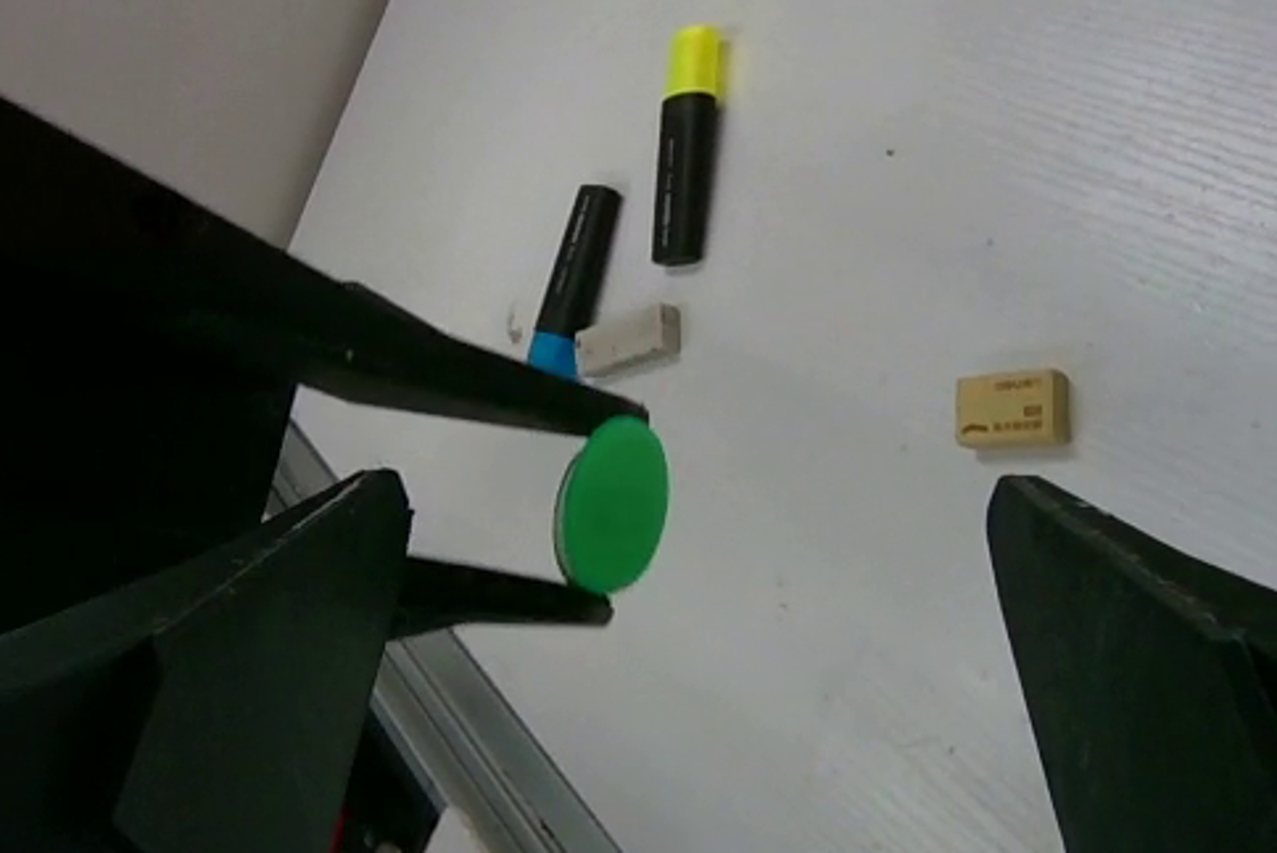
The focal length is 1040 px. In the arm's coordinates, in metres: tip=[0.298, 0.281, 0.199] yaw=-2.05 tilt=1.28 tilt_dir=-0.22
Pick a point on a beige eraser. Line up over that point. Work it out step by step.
Beige eraser: at (1003, 408)
Spot straight below the gripper: (1169, 590)
Error right in the picture ≈ -0.037 m
Error up in the picture ≈ 0.056 m
Picture right, in the arm's axes = (cos(yaw), sin(yaw)) = (cos(-2.05), sin(-2.05)) = (-0.461, -0.887)
Picture up, in the arm's axes = (-sin(yaw), cos(yaw)) = (0.887, -0.461)
Move = error right × picture right + error up × picture up = -0.037 × (-0.461, -0.887) + 0.056 × (0.887, -0.461) = (0.067, 0.007) m
Target = tip + move = (0.298, 0.281) + (0.067, 0.007) = (0.365, 0.288) m
Distance to move = √(0.067² + 0.007²) = 0.067 m
Lined up before moving (within 0.02 m)? 0.067 ≥ 0.02, so no
